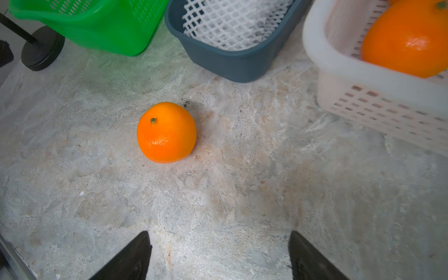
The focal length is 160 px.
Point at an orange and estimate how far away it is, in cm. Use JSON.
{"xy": [167, 126], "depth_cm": 18.6}
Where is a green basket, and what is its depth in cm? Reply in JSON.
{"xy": [111, 25], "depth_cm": 24.2}
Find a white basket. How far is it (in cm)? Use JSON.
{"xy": [360, 85], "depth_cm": 9.9}
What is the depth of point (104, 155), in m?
0.271
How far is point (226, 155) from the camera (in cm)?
21.7
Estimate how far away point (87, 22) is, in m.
0.215
